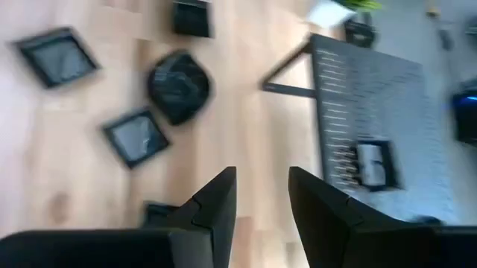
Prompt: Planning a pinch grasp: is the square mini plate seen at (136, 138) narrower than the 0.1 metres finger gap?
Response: Yes

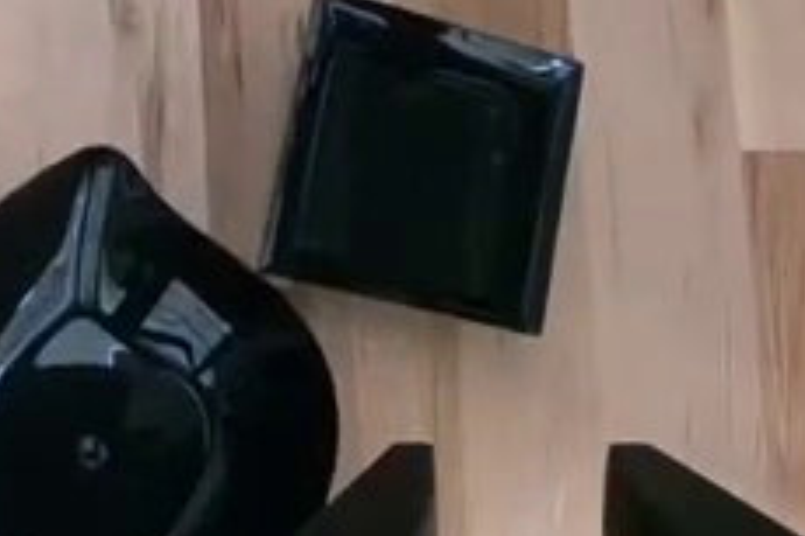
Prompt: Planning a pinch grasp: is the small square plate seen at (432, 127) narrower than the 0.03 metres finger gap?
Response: No

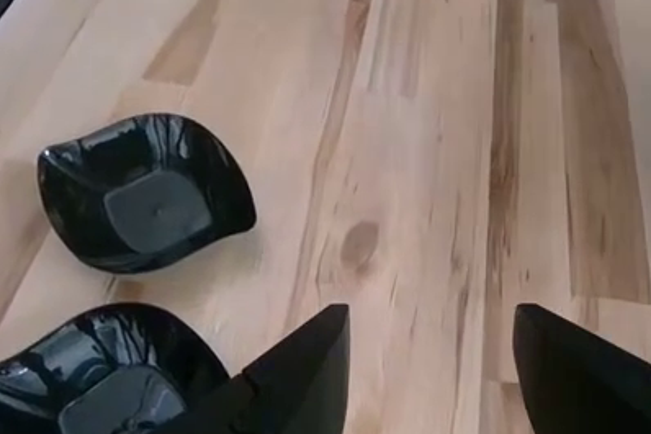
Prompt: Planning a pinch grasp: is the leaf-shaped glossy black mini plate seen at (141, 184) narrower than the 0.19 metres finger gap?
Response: Yes

